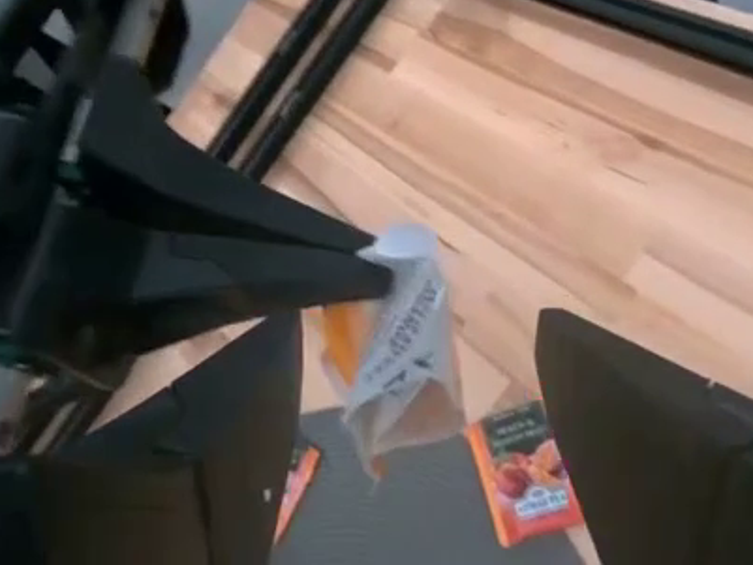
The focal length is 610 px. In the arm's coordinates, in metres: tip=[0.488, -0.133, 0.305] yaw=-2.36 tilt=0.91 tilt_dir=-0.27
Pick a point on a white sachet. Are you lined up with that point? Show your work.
White sachet: pixel (389, 258)
Spot straight below the gripper: (456, 346)
Error right in the picture ≈ -0.018 m
Error up in the picture ≈ 0.023 m
Picture right, in the arm's axes = (cos(yaw), sin(yaw)) = (cos(-2.36), sin(-2.36)) = (-0.710, -0.704)
Picture up, in the arm's axes = (-sin(yaw), cos(yaw)) = (0.704, -0.710)
Move = error right * picture right + error up * picture up = -0.018 * (-0.710, -0.704) + 0.023 * (0.704, -0.710) = (0.029, -0.004) m
Target = tip + move = (0.488, -0.133) + (0.029, -0.004) = (0.517, -0.137) m
Distance to move = sqrt(0.029^2 + (-0.004)^2) = 0.029 m
Lined up (within 0.02 m)? 0.029 >= 0.02, so no
